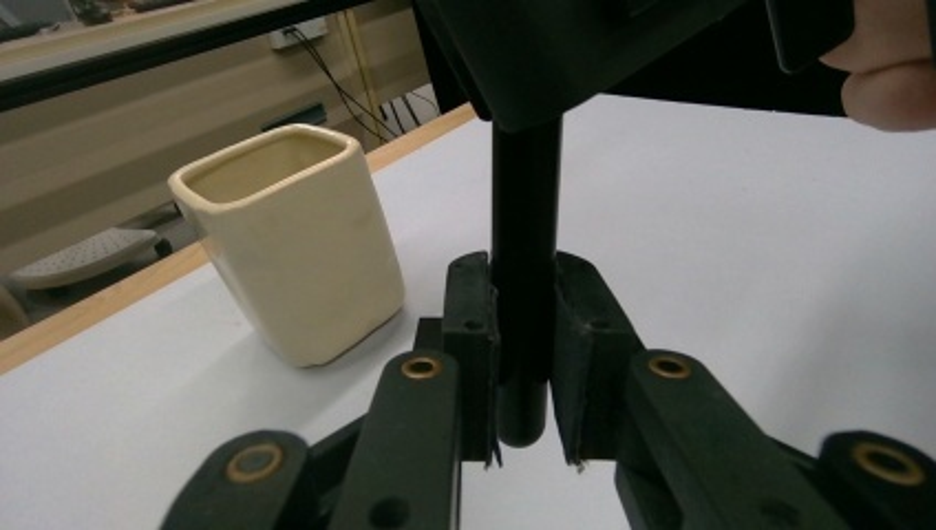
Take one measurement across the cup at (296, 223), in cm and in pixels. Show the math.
Actual size ≈ 12.5 cm
Edges: (248, 141), (363, 334)
Apparent size = √((363 - 248)² + (334 - 141)²) = 225 px
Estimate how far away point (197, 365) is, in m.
0.286
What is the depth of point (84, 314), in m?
0.391
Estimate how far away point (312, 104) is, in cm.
146.1
